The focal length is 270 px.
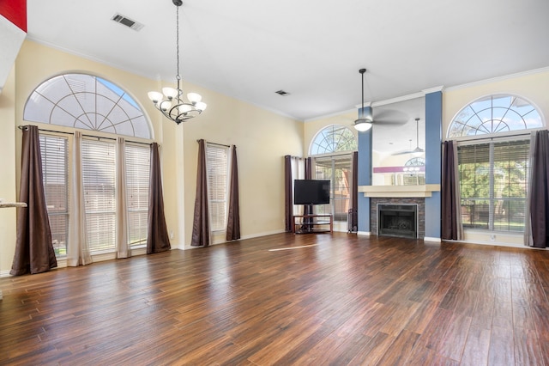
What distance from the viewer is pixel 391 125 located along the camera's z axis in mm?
7090

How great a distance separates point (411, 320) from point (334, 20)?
379 cm

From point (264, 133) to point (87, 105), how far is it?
418 centimetres

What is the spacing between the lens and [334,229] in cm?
823

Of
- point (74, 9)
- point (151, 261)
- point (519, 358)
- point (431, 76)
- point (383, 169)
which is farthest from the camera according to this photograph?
point (383, 169)

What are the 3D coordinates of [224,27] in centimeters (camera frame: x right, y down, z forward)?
(-73, -225, 394)

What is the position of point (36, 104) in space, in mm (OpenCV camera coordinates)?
(-3702, -1221, 4238)

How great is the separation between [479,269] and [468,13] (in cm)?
359

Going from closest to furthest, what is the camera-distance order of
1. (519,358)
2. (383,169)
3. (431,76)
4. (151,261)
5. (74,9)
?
(519,358)
(74,9)
(151,261)
(431,76)
(383,169)

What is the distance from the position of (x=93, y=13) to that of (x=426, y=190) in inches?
276

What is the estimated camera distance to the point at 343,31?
13.4 feet

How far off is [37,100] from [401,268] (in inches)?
243

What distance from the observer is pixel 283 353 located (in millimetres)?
1977

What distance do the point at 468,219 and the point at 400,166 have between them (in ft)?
6.23

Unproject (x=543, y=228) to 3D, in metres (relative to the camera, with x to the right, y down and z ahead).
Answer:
(5.18, 0.88, 5.25)

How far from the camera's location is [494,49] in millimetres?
4621

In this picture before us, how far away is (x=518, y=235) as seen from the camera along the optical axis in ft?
18.5

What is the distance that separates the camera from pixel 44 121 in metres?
4.29

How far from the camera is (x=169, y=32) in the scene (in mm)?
4047

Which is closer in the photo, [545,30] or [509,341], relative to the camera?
[509,341]

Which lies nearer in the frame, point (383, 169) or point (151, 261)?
point (151, 261)

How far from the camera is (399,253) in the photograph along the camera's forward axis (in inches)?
203
